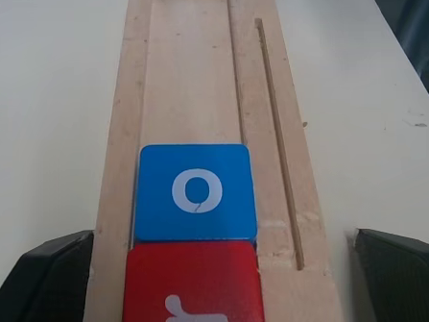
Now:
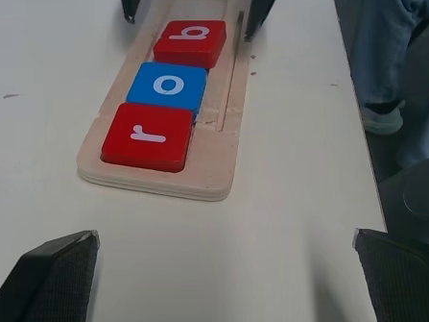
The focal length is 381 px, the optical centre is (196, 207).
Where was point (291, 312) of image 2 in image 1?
out of view
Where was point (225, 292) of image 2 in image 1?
out of view
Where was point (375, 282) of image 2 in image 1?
on the gripper
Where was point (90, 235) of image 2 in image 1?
on the gripper
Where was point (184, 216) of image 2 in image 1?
out of view
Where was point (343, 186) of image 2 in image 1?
out of view
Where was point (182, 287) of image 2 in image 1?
out of view
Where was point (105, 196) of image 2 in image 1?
out of view
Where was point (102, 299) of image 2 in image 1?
out of view
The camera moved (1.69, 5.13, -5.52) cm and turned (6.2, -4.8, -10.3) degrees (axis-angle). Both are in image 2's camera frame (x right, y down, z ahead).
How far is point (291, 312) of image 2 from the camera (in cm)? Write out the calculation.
In image 1: out of view, so can't triangulate
Depth ≈ 12.6 cm
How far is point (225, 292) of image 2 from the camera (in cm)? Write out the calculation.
In image 1: out of view, so can't triangulate
Depth ≈ 12.9 cm
